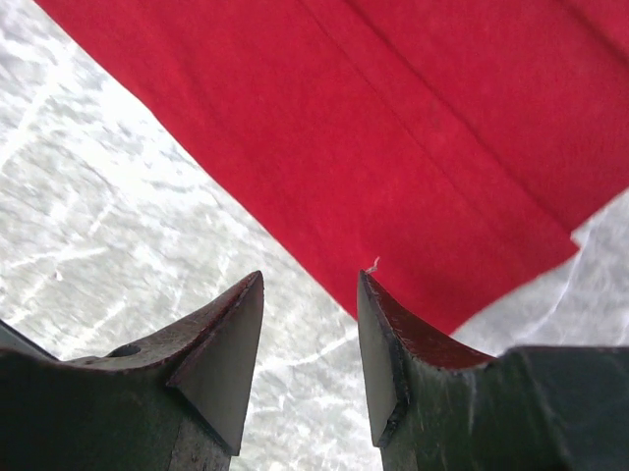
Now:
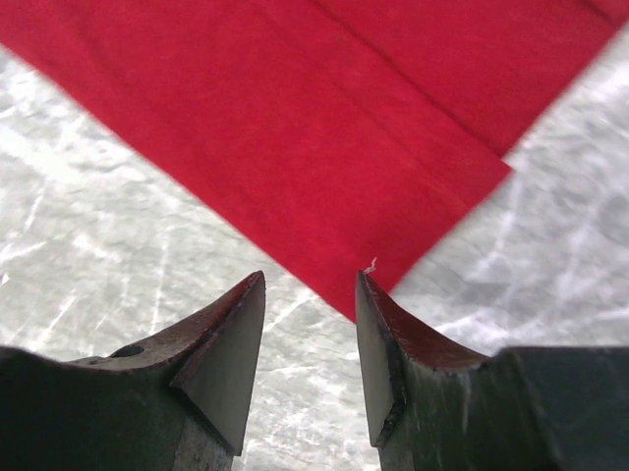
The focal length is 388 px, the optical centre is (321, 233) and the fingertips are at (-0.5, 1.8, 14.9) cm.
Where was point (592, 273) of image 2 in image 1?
out of view
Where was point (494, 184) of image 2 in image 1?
[559, 259]
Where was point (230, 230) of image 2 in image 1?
[292, 262]
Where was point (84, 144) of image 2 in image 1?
[163, 164]
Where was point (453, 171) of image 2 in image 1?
[521, 240]
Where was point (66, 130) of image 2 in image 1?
[149, 148]
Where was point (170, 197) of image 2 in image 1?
[238, 224]
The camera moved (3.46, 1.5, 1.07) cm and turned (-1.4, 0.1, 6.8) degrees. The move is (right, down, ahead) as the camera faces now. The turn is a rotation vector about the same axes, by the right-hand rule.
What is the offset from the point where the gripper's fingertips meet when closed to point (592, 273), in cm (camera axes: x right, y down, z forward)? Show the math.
Match in image 1: out of view, so can't triangulate
Estimated depth ≈ 17.7 cm
Right of the camera ≈ 12.5 cm
Down from the camera ≈ 1.9 cm
From the fingertips = (right, down, depth) - fingertips = (12.5, 1.9, 17.7) - (-0.5, 1.8, 14.9) = (13.0, 0.1, 2.8) cm
If I closed now, would that point be between the fingertips? no
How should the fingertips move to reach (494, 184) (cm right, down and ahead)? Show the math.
Match in image 1: (559, 259)
Lens distortion: small
Corrected for the turn = (559, 259) rotated by (1.4, -0.1, -6.8) degrees = (559, 221)
Parallax in x = 559 - 494 = 65 px
Pixels from centre = 559 - 321 = 238 px
Depth = (focal length * move right - pixels from centre * move ahead) / parallax = (388 * 3.46 - 238 * 1.07) / 65 = (1342.48 - 254.66) / 65 = 1087.82 / 65 = 16.7 cm
Right of the camera = (x - centre x) * depth / focal length = (494 - 321) * 16.7 / 388 = 7.4 cm
Down from the camera = (y - centre y) * depth / focal length = (184 - 233) * 16.7 / 388 = -2.1 cm
From the fingertips = (right, down, depth) - fingertips = (7.4, -2.1, 16.7) - (-0.5, 1.8, 14.9) = (7.9, -3.9, 1.8) cm
If I closed now, would that point be between the fingertips? no
